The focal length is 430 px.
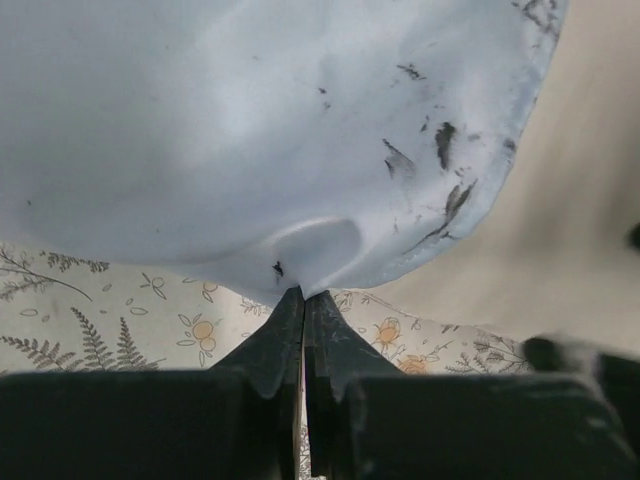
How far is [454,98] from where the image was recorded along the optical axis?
123 mm

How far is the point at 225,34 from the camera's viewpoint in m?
0.130

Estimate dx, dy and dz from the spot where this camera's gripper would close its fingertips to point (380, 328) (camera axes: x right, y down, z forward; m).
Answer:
(0.047, 0.045, 0.166)

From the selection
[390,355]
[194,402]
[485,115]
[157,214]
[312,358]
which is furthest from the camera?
[390,355]

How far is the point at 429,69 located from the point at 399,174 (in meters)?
0.032

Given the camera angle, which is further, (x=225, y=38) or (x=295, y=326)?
(x=225, y=38)

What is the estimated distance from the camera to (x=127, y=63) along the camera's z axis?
135 millimetres

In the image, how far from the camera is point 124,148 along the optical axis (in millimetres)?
144

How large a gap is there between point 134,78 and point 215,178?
0.040 metres

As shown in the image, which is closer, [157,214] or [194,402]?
[194,402]

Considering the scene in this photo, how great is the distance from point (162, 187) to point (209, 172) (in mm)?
18

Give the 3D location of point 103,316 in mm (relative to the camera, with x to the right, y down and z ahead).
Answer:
(-132, 47, 259)

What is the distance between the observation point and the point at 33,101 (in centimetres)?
14.0

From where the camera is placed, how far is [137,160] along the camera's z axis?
0.475 feet

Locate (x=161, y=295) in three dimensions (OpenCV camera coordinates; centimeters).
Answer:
(-10.0, 3.5, 26.9)

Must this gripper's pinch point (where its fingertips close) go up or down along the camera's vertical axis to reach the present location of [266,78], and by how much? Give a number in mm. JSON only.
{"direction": "up", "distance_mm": 70}

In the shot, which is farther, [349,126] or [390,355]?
[390,355]

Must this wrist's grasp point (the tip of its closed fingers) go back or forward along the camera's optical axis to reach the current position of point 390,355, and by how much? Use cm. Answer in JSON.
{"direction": "forward", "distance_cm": 16.8}

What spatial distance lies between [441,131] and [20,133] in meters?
0.138

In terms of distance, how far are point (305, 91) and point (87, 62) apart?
70 mm

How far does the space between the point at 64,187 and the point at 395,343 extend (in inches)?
9.53

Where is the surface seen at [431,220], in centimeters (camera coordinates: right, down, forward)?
(3.2, -0.6, 12.2)

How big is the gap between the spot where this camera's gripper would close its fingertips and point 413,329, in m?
0.195

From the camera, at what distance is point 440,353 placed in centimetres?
33.0

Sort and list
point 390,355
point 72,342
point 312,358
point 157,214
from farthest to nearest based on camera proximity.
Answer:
point 390,355 > point 72,342 > point 157,214 > point 312,358

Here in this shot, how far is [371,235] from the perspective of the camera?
127 millimetres

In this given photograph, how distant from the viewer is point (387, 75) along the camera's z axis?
0.419 feet
